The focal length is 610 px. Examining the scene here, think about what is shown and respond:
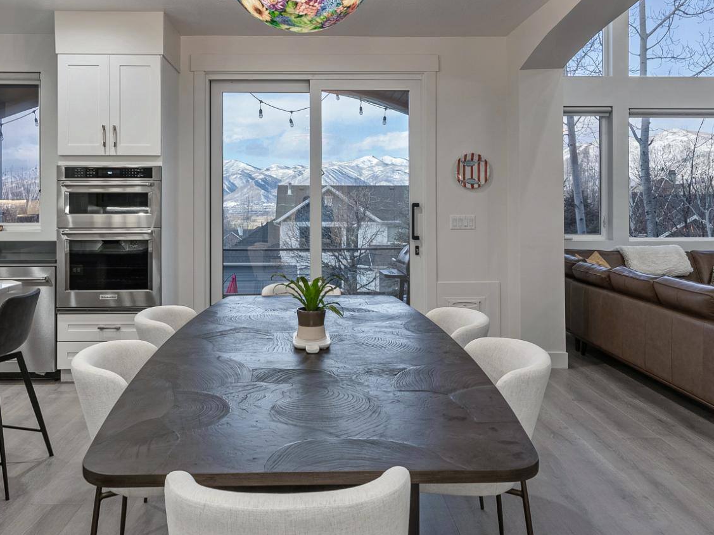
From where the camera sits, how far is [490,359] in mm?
2431

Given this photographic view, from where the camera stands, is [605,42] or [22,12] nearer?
[22,12]

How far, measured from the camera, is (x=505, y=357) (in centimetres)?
238

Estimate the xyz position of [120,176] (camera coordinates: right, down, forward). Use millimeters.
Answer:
(-1715, -657, 4245)

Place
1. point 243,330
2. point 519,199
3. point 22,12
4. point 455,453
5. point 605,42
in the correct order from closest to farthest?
point 455,453 → point 243,330 → point 22,12 → point 519,199 → point 605,42

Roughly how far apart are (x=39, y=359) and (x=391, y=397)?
141 inches

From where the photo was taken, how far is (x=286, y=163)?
5085mm

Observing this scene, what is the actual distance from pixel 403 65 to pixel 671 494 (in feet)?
11.4

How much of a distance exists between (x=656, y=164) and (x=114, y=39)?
5.56 m

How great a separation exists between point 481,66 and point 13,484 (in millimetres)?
4354

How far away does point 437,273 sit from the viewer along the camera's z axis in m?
5.14

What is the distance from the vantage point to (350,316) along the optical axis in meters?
2.92

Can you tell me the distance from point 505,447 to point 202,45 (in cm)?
429

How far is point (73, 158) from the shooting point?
4.22m

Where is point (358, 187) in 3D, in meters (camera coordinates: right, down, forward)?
(0.00, -0.68, 5.15)

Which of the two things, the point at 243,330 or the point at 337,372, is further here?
the point at 243,330

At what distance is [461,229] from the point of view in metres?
5.14

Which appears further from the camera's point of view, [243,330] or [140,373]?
[243,330]

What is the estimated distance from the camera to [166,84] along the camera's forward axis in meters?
4.37

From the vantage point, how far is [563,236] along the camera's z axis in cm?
506

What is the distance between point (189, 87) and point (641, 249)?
4.39 metres

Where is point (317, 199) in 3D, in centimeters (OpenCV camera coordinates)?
(-35, -58, 507)

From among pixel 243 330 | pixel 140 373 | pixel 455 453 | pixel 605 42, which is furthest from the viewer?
pixel 605 42
